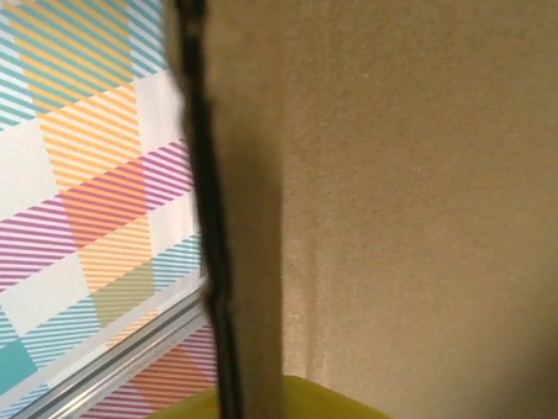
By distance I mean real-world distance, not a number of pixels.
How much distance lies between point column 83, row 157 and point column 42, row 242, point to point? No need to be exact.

Approximately 0.10 m.

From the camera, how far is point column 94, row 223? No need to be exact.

Somewhere near 0.49 m.

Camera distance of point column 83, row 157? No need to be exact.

The depth is 0.42 m.

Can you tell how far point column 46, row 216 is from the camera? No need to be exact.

Somewhere near 0.44 m.

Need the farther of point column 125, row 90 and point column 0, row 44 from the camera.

Point column 125, row 90 is further away.

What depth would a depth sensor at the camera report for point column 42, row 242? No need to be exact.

0.45 m, roughly.

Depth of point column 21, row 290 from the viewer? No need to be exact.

Its depth is about 0.47 m.

